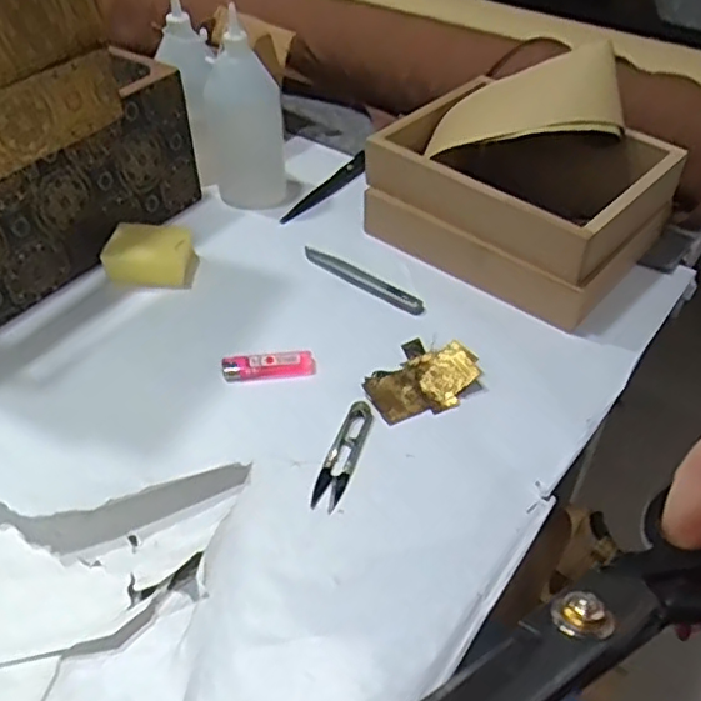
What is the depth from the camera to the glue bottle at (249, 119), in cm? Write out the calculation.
Edges: (232, 2), (252, 210)
Physical size across the view ≈ 22.1 cm
Size in the image = √((252 - 232)² + (210 - 2)²) = 209 px
Focal length ≈ 720 px
Depth = focal length × physical size / size in the image = 720 × 22.1 / 209 = 76.1 cm
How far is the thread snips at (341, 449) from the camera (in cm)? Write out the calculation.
Edges: (360, 400), (313, 509)
Physical size across the view ≈ 9.3 cm
Size in the image = √((360 - 313)² + (509 - 400)²) = 119 px
Depth = focal length × physical size / size in the image = 720 × 9.3 / 119 = 56.3 cm
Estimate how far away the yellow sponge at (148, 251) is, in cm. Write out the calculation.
Edges: (99, 255), (197, 259)
Physical size across the view ≈ 9.5 cm
Size in the image = √((197 - 99)² + (259 - 255)²) = 98 px
Depth = focal length × physical size / size in the image = 720 × 9.5 / 98 = 69.8 cm
